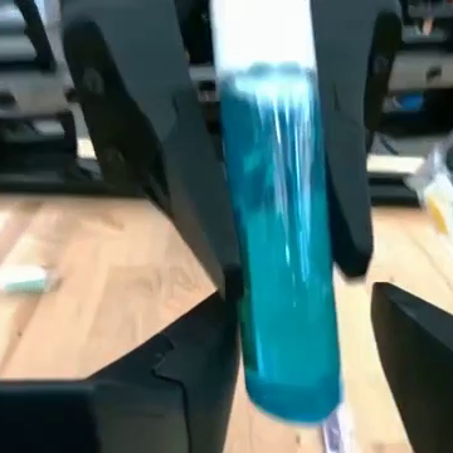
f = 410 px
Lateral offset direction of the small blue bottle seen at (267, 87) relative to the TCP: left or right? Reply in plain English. To center on the small blue bottle, the arm must translate left.
